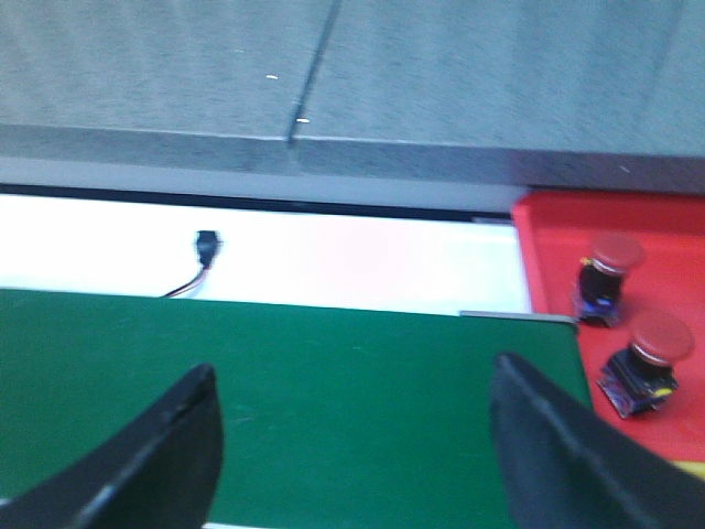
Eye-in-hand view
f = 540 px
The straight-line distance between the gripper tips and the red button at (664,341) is 11.7 in.
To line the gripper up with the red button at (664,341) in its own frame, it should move 7.6 in to the right and 4.0 in down.
